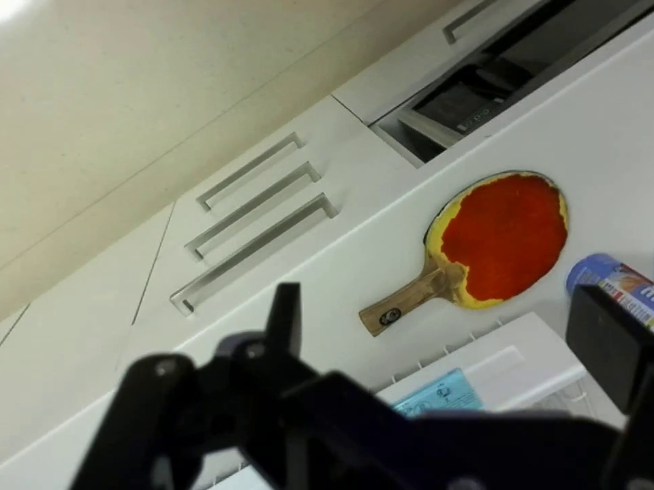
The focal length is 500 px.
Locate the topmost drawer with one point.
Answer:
(283, 246)

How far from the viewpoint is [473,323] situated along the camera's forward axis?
0.590m

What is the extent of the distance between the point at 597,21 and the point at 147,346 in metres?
0.825

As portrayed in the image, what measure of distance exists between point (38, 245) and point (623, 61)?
1.451m

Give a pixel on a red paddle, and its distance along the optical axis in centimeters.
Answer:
[507,231], 53.4 centimeters

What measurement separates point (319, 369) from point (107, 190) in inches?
41.74

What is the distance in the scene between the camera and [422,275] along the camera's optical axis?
543mm

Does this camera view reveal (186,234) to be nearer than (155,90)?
Yes

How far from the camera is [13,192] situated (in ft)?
4.451

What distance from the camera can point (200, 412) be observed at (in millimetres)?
111

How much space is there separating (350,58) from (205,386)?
1.369 metres

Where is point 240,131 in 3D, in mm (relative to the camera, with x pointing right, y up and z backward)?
(-241, 320, -1408)

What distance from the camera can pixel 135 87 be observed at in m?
1.313

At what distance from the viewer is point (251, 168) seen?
1.008 meters

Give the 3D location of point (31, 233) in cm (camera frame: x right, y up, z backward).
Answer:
(-81.6, 3.3, -140.5)

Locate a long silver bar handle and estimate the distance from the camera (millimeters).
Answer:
(248,257), 633 millimeters

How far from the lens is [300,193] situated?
2.533 feet

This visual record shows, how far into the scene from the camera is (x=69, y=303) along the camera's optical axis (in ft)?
3.593

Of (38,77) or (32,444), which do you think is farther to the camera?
(38,77)

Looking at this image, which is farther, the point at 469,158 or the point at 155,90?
the point at 155,90
